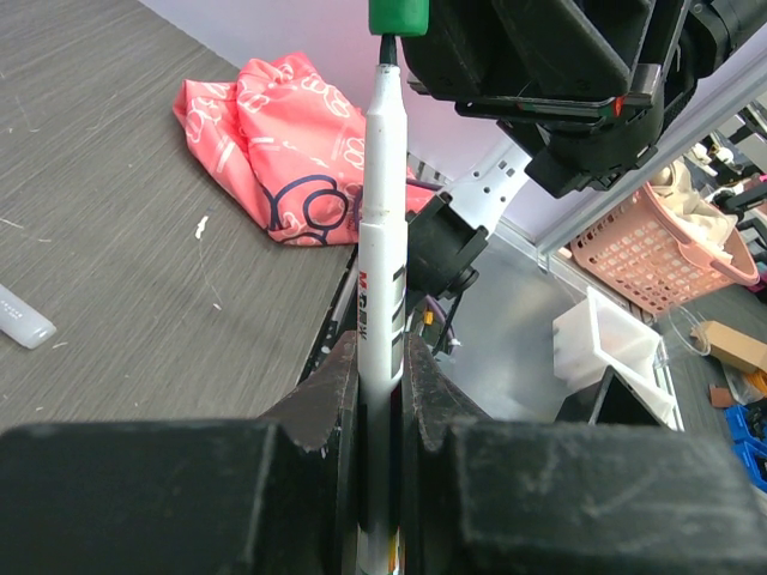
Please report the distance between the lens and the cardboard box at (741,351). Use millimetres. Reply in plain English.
The scene depth at the cardboard box at (741,351) is 2945 mm.
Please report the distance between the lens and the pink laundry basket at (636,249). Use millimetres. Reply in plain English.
The depth of the pink laundry basket at (636,249) is 774 mm.
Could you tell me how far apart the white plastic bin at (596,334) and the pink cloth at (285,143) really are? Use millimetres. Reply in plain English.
A straight line from the white plastic bin at (596,334) to the pink cloth at (285,143) would be 439 mm long.
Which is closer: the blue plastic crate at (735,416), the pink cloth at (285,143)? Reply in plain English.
Comparing how far the blue plastic crate at (735,416) and the pink cloth at (285,143) are from the camera, the nearer is the pink cloth.
